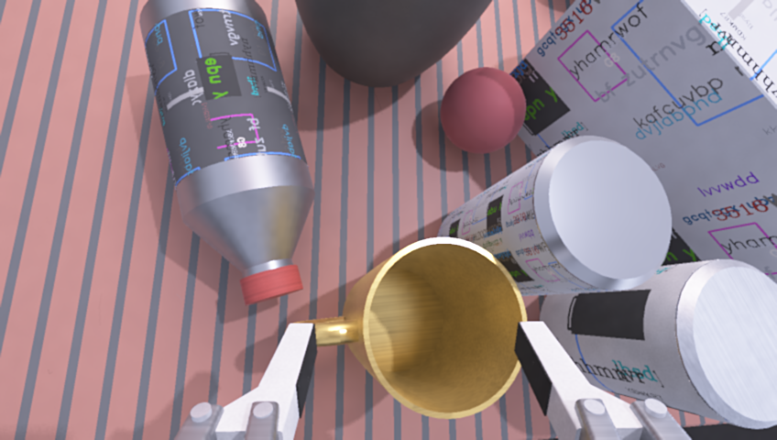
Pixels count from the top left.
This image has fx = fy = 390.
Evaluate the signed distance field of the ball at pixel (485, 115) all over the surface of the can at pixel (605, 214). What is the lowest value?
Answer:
3.0 centimetres
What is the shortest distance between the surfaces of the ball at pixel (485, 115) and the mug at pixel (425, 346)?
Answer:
8.6 centimetres
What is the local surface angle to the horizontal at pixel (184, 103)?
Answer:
30°
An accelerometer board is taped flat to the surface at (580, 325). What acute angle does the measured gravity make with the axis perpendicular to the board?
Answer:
90°
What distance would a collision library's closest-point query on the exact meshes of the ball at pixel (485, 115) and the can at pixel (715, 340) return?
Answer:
10.2 centimetres
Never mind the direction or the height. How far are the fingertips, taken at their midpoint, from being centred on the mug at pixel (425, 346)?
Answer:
2.1 centimetres
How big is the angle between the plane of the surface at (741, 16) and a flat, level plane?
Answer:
0°
